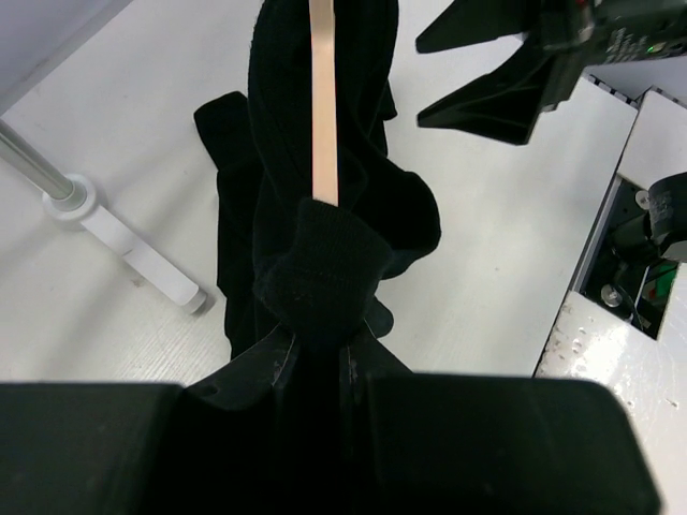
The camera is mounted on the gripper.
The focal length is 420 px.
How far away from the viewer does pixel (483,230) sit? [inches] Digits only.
21.3

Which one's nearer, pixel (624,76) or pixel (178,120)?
pixel (178,120)

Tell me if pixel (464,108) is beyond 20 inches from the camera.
No

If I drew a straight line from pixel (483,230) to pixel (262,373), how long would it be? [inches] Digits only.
19.9

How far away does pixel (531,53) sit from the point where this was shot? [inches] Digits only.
8.7

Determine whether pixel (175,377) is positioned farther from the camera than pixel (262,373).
Yes

